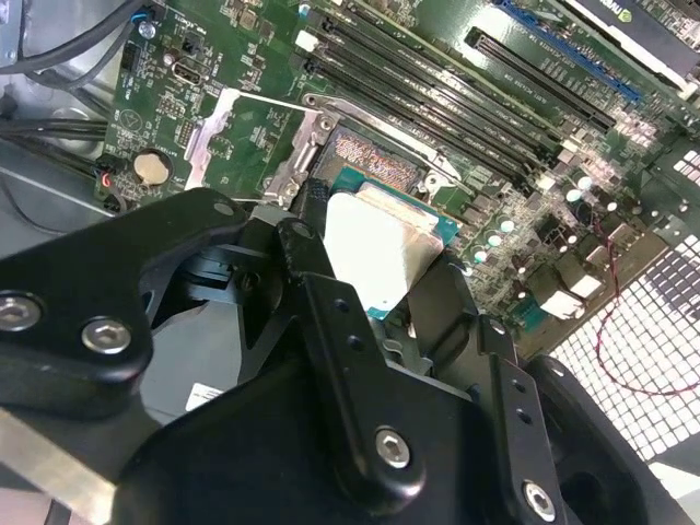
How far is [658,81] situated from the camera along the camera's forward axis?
158mm

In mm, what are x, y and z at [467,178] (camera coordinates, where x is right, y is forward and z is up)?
(71, 258, 49)

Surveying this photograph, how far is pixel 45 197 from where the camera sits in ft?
0.837

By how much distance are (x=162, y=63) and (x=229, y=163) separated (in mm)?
61

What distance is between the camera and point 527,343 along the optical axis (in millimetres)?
309

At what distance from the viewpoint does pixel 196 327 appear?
0.241m

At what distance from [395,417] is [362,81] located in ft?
0.649

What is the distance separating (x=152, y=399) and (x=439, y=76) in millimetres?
211

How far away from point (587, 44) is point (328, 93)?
0.122 metres

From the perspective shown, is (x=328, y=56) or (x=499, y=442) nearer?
(x=499, y=442)

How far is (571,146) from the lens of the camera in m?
0.223

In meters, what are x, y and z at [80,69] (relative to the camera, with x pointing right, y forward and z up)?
(-0.150, 0.241, 0.107)

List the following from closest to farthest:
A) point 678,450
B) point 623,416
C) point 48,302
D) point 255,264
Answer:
1. point 48,302
2. point 255,264
3. point 678,450
4. point 623,416

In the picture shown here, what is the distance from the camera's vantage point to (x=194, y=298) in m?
0.099

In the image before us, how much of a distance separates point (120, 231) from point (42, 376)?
0.034 m

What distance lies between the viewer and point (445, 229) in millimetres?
144

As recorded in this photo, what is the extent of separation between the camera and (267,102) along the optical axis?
235 millimetres

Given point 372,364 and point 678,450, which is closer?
point 372,364

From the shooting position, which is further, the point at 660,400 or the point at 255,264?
the point at 660,400

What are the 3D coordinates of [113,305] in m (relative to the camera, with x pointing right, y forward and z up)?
(-0.036, 0.065, -0.007)

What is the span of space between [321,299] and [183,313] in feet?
0.112

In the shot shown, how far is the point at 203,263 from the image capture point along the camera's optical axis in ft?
0.330

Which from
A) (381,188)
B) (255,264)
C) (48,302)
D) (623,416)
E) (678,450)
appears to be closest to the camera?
(48,302)
